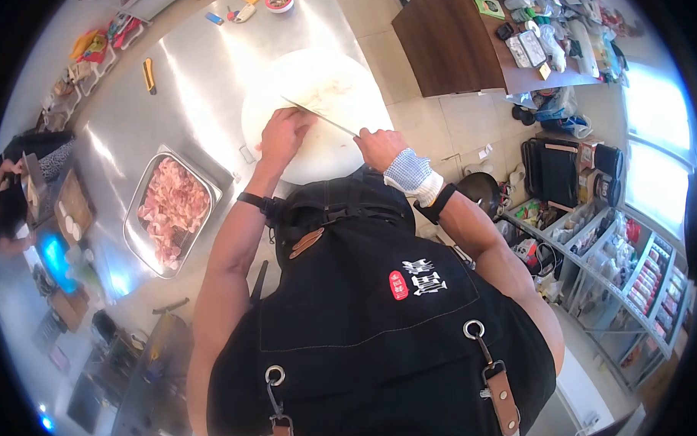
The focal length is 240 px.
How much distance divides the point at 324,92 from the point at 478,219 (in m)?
0.454

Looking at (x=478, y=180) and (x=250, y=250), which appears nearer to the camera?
(x=250, y=250)

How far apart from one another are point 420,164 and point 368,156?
0.352 ft

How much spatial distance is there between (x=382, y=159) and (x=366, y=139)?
54mm

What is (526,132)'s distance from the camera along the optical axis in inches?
55.28

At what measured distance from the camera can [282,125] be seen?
0.451 metres

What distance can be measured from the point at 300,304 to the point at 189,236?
587 millimetres

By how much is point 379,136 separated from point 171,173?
21.46 inches

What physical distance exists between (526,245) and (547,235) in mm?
280

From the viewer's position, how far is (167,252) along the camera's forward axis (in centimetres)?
57.8

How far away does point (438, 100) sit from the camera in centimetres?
129.8

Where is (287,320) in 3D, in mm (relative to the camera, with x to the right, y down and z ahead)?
(-65, 109, 228)

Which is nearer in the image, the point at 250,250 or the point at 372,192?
the point at 250,250

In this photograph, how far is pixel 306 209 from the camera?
0.474 metres

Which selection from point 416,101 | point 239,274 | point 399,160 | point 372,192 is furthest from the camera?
point 416,101

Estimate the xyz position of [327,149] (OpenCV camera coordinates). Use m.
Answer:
(-0.055, -0.177, 0.591)

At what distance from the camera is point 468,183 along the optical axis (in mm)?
1521

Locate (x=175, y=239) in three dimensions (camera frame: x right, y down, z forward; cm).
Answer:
(-55.8, 6.3, 60.1)

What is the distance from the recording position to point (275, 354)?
19.3 centimetres

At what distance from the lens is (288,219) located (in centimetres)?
47.8

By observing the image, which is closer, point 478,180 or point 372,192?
point 372,192

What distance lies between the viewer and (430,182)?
429 mm

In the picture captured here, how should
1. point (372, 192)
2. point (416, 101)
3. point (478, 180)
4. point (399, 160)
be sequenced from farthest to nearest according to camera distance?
point (478, 180) → point (416, 101) → point (372, 192) → point (399, 160)
